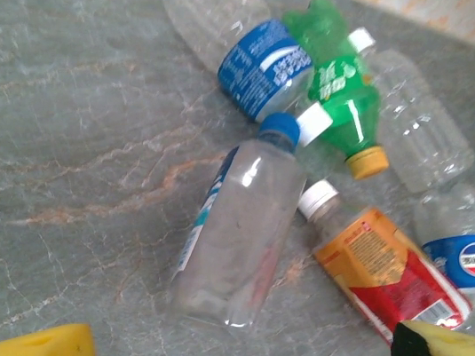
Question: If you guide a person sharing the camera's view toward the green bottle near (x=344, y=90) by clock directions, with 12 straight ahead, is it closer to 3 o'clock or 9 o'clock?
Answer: 3 o'clock.

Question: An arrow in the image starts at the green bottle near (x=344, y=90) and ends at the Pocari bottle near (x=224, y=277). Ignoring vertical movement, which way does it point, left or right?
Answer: Left.

